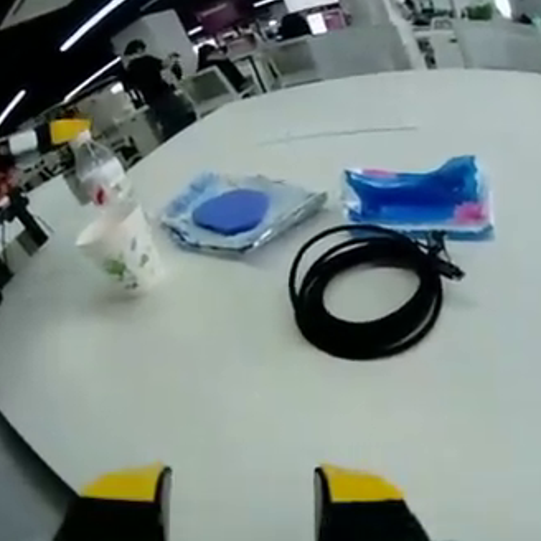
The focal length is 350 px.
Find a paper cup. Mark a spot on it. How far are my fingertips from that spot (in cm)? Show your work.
Where the fingertips would meet: at (265, 459), depth ≈ 12.8 cm
Paper cup: at (117, 239), depth ≈ 29.7 cm
Ahead = object depth - fingertip depth = 29.7 - 12.8 = 16.9 cm
Right of the fingertips ≈ -12.0 cm
Down from the fingertips ≈ -12.6 cm
Distance = √(ahead² + right² + down²) = √(16.9² + (-12.0)² + (-12.6)²) = 24.3 cm
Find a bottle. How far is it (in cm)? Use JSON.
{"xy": [99, 172], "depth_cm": 40.8}
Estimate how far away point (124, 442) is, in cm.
22.3
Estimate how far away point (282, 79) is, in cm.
229.8
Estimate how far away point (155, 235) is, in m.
0.448
